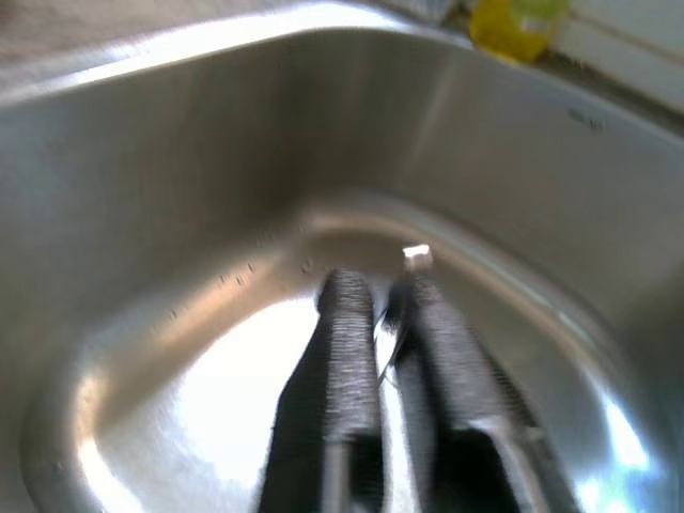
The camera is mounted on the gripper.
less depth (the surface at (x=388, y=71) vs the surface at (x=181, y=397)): the surface at (x=181, y=397)
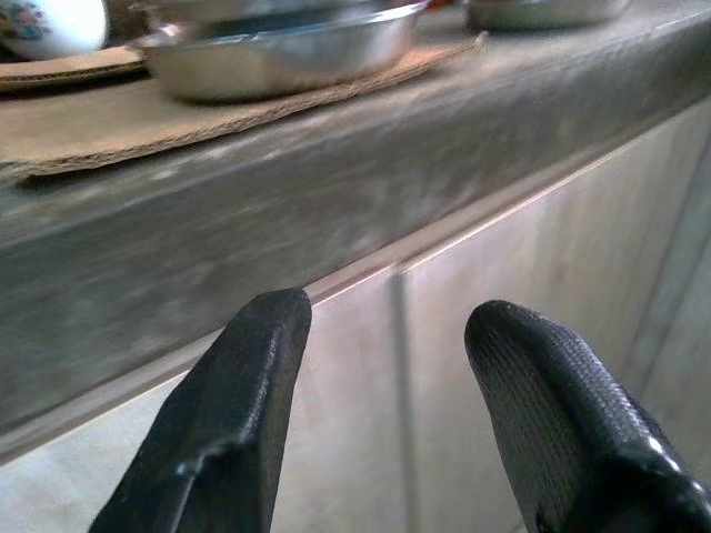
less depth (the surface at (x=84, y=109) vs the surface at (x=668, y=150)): the surface at (x=84, y=109)
